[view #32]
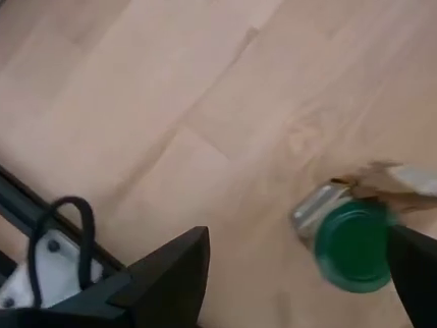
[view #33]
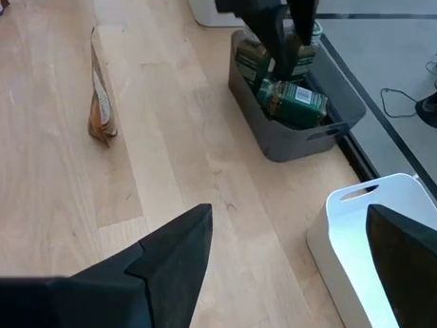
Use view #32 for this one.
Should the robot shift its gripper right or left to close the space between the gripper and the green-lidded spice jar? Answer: right
